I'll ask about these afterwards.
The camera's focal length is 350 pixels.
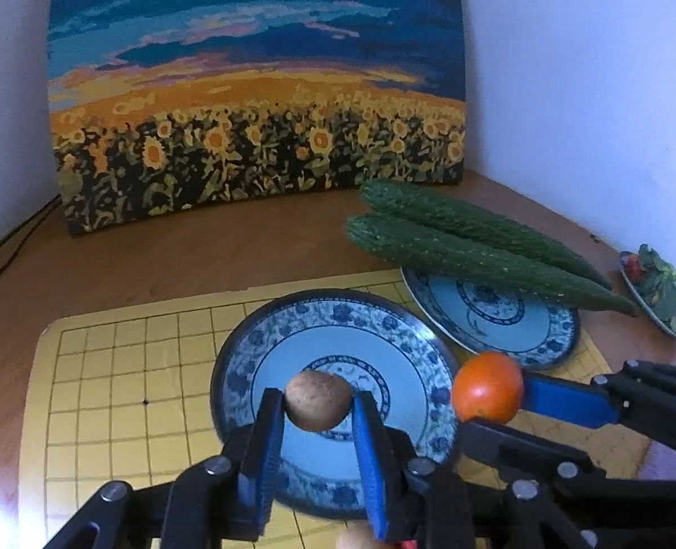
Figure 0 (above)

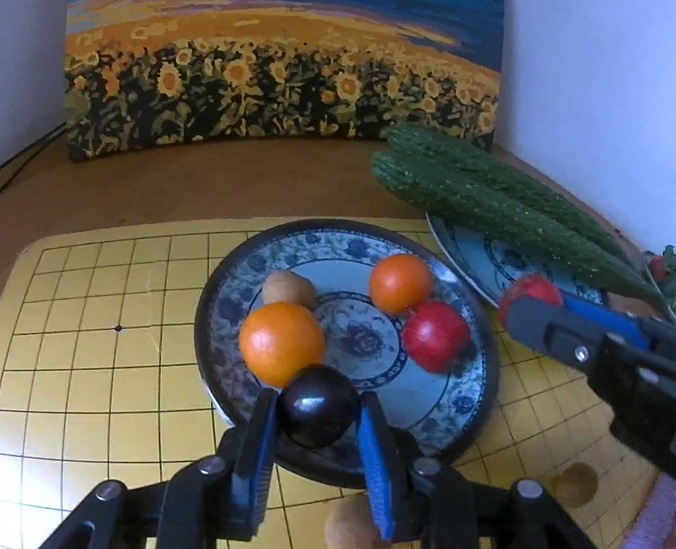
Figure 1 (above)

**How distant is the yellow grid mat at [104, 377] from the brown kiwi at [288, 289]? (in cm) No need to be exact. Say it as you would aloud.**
ten centimetres

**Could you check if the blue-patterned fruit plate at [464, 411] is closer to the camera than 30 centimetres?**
yes

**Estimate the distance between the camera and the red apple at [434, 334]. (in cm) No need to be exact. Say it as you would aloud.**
fourteen centimetres

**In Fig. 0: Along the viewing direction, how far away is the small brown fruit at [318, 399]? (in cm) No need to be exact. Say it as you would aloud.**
eleven centimetres

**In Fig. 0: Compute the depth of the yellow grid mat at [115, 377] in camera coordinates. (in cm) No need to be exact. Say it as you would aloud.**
seventeen centimetres

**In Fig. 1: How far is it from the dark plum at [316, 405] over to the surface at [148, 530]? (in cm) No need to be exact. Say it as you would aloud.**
six centimetres

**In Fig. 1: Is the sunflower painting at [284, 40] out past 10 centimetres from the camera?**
yes

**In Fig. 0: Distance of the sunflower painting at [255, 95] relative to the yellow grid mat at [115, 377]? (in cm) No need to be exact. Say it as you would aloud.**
twenty-eight centimetres

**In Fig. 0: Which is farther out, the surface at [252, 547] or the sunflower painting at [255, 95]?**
the sunflower painting at [255, 95]

